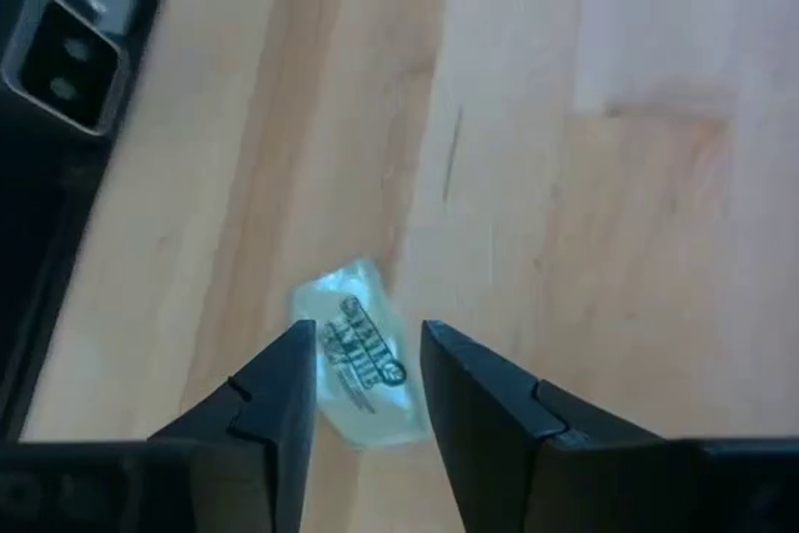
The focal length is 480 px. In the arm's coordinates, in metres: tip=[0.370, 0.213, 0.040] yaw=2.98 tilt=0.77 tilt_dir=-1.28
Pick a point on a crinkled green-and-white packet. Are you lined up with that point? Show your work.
Crinkled green-and-white packet: at (367, 385)
Where the gripper would land if it went straight down: (424, 365)
Offset right in the picture: about -0.015 m
Offset up in the picture: about -0.007 m
Picture right, in the arm's axes = (cos(yaw), sin(yaw)) = (cos(2.98), sin(2.98)) = (-0.987, 0.161)
Picture up, in the arm's axes = (-sin(yaw), cos(yaw)) = (-0.161, -0.987)
Move = offset right * picture right + offset up * picture up = -0.015 * (-0.987, 0.161) + (-0.007) * (-0.161, -0.987) = (0.016, 0.004) m
Goal = tip + move = (0.370, 0.213) + (0.016, 0.004) = (0.386, 0.217) m
Distance to move = sqrt(0.016^2 + 0.004^2) = 0.016 m
Lined up (within 0.02 m)? 0.016 < 0.02, so yes
